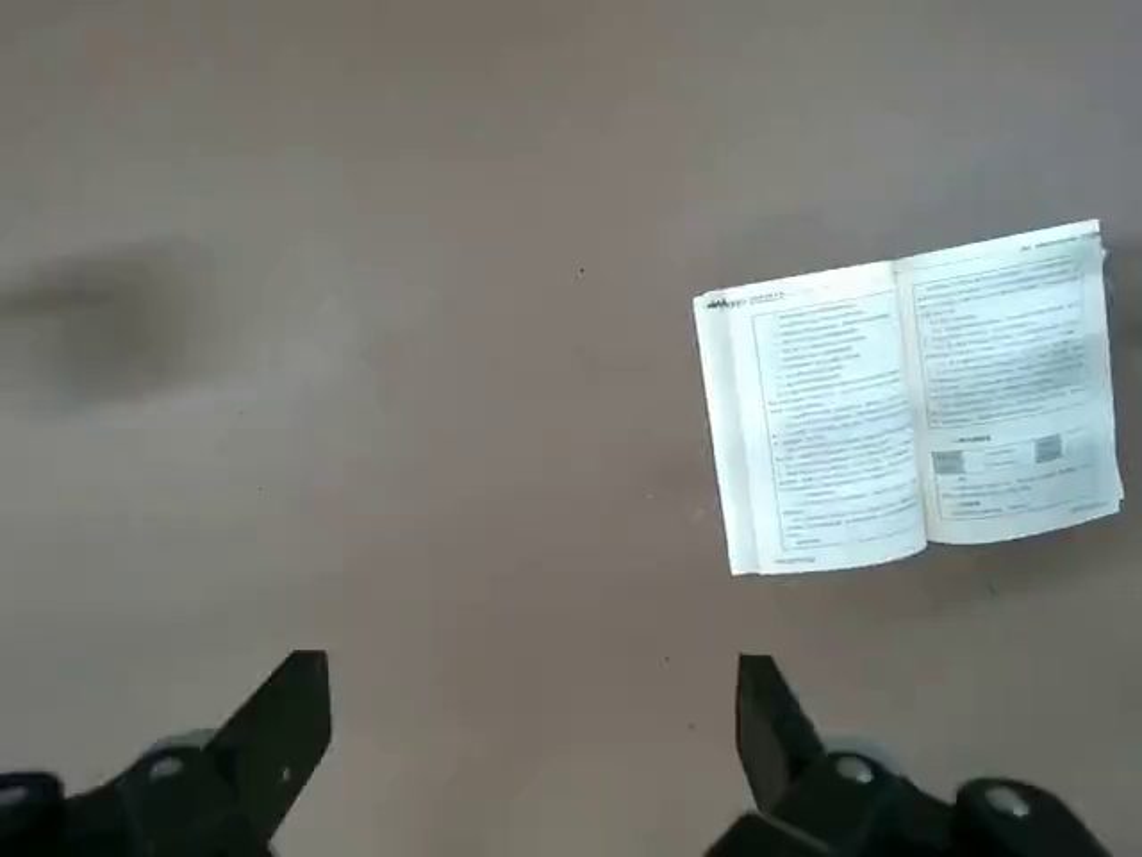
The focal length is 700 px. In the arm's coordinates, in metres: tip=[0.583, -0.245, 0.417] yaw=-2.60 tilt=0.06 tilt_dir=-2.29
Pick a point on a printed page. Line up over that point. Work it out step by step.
Printed page: pixel (803, 352)
Going straight down, the gripper lands at: (544, 444)
Error right in the image ≈ 0.201 m
Error up in the image ≈ 0.074 m
Image right, in the arm's axes = (cos(yaw), sin(yaw)) = (cos(-2.60), sin(-2.60)) = (-0.857, -0.516)
Image up, in the arm's axes = (-sin(yaw), cos(yaw)) = (0.516, -0.857)
Move = error right × image right + error up × image up = 0.201 × (-0.857, -0.516) + 0.074 × (0.516, -0.857) = (-0.134, -0.167) m
Target = tip + move = (0.583, -0.245) + (-0.134, -0.167) = (0.449, -0.412) m
Length of the move = √((-0.134)² + (-0.167)²) = 0.214 m
Lined up already (within 0.02 m)? 0.214 ≥ 0.02, so no
